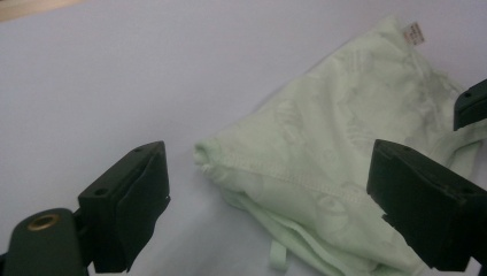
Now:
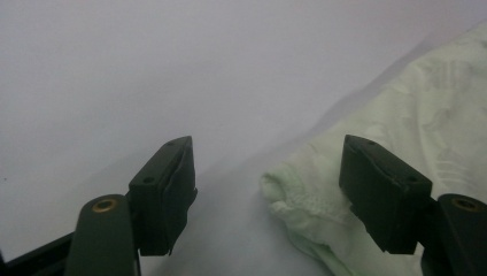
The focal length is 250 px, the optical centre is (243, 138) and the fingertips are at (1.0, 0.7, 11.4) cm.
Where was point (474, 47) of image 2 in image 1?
[374, 38]
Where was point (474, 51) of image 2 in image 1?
[374, 40]
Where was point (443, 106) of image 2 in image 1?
[351, 85]
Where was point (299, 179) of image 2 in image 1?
[218, 144]
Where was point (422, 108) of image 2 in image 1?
[337, 89]
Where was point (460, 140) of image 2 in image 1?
[365, 110]
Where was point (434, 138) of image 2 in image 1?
[345, 110]
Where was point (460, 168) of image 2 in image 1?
[362, 130]
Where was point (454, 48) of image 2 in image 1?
[359, 40]
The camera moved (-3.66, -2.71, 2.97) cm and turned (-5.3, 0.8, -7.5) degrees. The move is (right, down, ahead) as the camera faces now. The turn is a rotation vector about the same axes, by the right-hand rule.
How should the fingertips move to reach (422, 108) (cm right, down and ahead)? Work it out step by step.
Match in image 1: (337, 89)
Lens distortion: small
Corrected for the turn = (337, 89) rotated by (5.3, -0.8, 7.5) degrees = (342, 78)
Disparity in x = 342 - 422 = -80 px
Pixels from centre = 342 - 243 = 99 px
Depth = (focal length * move right - pixels from centre * move ahead) / disparity = (250 * (-3.66) - 99 * 2.97) / (-80) = (-915 - 294.03) / (-80) = -1209.03 / (-80) = 15.1 cm
Right of the camera = (x - centre x) * depth / focal length = (422 - 243) * 15.1 / 250 = 10.8 cm
Down from the camera = (y - centre y) * depth / focal length = (108 - 138) * 15.1 / 250 = -1.8 cm
Offset = (right, down, depth) - fingertips = (10.8, -1.8, 15.1) - (1.0, 0.7, 11.4) = (9.8, -2.5, 3.7) cm
Would the fingertips close on that exact spot? no
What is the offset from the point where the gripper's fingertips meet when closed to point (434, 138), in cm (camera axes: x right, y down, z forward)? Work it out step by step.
Match in image 1: (345, 110)
Lens distortion: small
Corrected for the turn = (345, 110) rotated by (5.3, -0.8, 7.5) degrees = (346, 100)
Disparity in x = 346 - 434 = -88 px
Pixels from centre = 346 - 243 = 103 px
Depth = (focal length * move right - pixels from centre * move ahead) / disparity = (250 * (-3.66) - 103 * 2.97) / (-88) = (-915 - 305.91) / (-88) = -1220.91 / (-88) = 13.9 cm
Right of the camera = (x - centre x) * depth / focal length = (434 - 243) * 13.9 / 250 = 10.6 cm
Down from the camera = (y - centre y) * depth / focal length = (138 - 138) * 13.9 / 250 = 0.0 cm
Offset = (right, down, depth) - fingertips = (10.6, 0.0, 13.9) - (1.0, 0.7, 11.4) = (9.6, -0.7, 2.5) cm
Would the fingertips close on that exact spot? no
